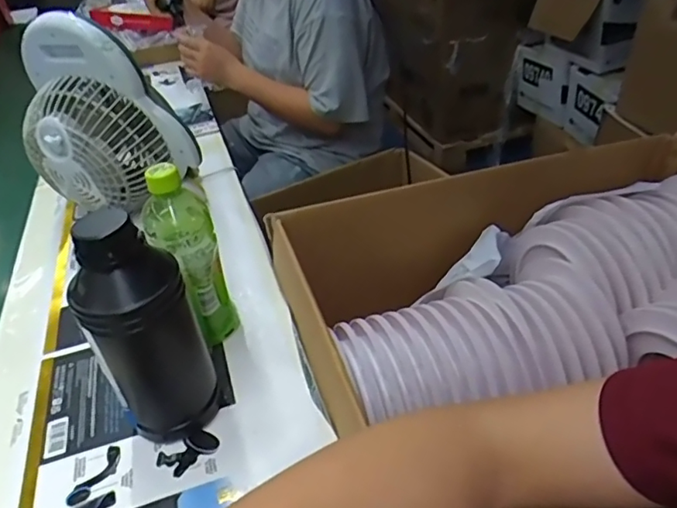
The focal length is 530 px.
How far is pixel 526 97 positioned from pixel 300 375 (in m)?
1.924

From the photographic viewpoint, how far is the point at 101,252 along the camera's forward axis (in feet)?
1.298

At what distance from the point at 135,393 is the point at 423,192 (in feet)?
1.455

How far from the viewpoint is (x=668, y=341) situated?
54.6 centimetres

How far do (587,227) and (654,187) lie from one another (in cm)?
11.0

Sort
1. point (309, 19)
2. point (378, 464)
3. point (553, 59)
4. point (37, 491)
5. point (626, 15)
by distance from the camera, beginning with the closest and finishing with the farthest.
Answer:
point (378, 464)
point (37, 491)
point (309, 19)
point (626, 15)
point (553, 59)

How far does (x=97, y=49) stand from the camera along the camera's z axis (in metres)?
0.675

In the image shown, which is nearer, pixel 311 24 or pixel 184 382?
pixel 184 382

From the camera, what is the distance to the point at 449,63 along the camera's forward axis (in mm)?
2087

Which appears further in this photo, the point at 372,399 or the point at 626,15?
the point at 626,15

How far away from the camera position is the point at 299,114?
1134mm

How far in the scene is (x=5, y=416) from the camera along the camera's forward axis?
541 mm

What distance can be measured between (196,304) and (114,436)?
147 millimetres

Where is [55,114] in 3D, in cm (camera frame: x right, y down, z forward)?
(-36.7, -18.1, 69.2)

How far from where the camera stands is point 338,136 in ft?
3.860

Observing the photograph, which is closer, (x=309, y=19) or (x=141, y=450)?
(x=141, y=450)

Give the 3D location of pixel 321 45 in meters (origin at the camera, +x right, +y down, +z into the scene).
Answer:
(-0.034, -0.420, 1.074)

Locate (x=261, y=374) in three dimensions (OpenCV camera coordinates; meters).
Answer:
(-0.081, 0.127, 0.563)

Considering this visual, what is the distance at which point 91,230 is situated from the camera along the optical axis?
39.6cm

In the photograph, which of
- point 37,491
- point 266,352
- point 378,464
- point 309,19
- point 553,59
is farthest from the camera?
point 553,59

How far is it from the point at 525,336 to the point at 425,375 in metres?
0.122

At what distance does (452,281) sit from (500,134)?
180.5 centimetres

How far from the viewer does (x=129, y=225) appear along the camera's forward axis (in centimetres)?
40.3
